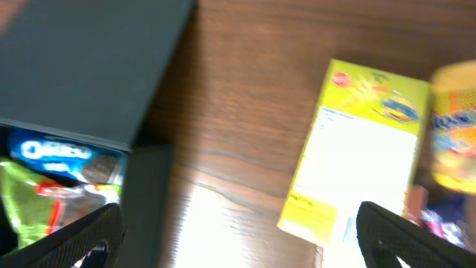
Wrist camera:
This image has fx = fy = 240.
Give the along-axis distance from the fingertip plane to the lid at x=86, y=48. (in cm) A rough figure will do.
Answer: Approx. 17 centimetres.
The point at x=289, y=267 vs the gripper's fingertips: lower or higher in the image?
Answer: The point at x=289, y=267 is lower in the image.
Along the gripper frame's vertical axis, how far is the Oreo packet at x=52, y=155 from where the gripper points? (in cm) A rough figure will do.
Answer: In the gripper's frame, the vertical correction needed to align with the Oreo packet at x=52, y=155 is 5 centimetres down.
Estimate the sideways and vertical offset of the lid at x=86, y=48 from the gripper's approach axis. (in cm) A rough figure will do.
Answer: To center the lid at x=86, y=48 on the tool axis, the gripper moves 14 centimetres to the left and 5 centimetres up.
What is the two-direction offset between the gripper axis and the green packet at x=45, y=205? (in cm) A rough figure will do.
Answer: You'd move 20 centimetres to the left and 11 centimetres down.
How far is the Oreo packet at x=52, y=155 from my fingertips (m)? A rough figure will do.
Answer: About 0.24 metres from the Oreo packet at x=52, y=155.
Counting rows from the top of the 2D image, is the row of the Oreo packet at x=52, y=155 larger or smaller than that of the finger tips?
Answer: The row number is smaller for the Oreo packet at x=52, y=155.
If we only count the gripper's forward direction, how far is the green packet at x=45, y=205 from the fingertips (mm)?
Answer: Something like 128 millimetres.
